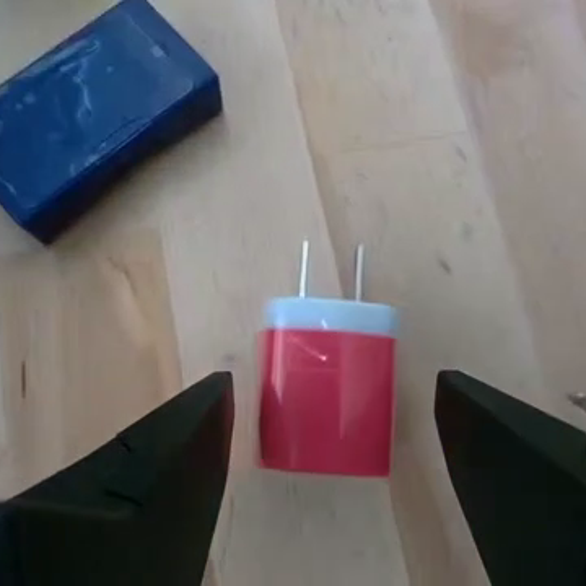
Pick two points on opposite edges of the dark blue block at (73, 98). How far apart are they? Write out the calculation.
Real size: about 3.5 cm
Opposite edges: (41, 56), (129, 171)
Apparent size = sqrt((129 - 41)^2 + (171 - 56)^2) = 145 px
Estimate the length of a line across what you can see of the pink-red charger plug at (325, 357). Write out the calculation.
Real size: about 2.7 cm
Opposite edges: (260, 356), (394, 360)
Apparent size = sqrt((394 - 260)^2 + (360 - 356)^2) = 134 px
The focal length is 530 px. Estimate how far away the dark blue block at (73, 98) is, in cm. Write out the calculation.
Depth = focal length * real size / apparent size = 530 * 3.5 / 145 = 12.8 cm
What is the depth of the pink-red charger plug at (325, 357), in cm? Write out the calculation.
Depth = focal length * real size / apparent size = 530 * 2.7 / 134 = 10.7 cm
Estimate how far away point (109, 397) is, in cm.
12.7
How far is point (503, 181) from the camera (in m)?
0.144
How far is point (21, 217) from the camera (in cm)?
12.2
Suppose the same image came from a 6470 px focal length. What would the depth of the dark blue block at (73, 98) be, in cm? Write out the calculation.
Depth = focal length * real size / apparent size = 6470 * 3.5 / 145 = 156.2 cm
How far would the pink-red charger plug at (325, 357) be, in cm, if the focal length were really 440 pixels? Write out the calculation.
Depth = focal length * real size / apparent size = 440 * 2.7 / 134 = 8.9 cm
